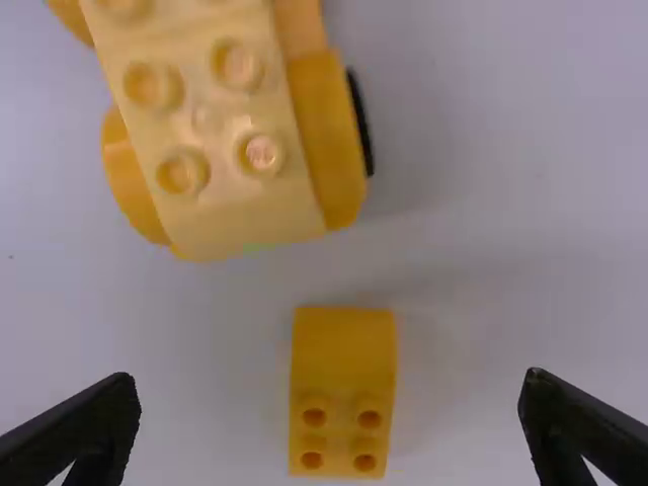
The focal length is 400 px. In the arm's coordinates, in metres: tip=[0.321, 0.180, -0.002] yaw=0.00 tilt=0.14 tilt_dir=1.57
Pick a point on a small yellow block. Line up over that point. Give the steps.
Small yellow block: at (344, 390)
Going straight down, the gripper lands at: (328, 357)
Offset right in the image ≈ 0.005 m
Offset up in the image ≈ -0.009 m
Image right, in the arm's axes = (cos(yaw), sin(yaw)) = (cos(0.00), sin(0.00)) = (1.000, 0.000)
Image up, in the arm's axes = (-sin(yaw), cos(yaw)) = (0.000, 1.000)
Move = offset right · image right + offset up · image up = 0.005 · (1.000, 0.000) + (-0.009) · (0.000, 1.000) = (0.005, -0.009) m
Goal = tip + move = (0.321, 0.180) + (0.005, -0.009) = (0.326, 0.171) m
Length of the move = √(0.005² + (-0.009)²) = 0.010 m
Lined up already (within 0.02 m)? 0.010 < 0.02, so yes
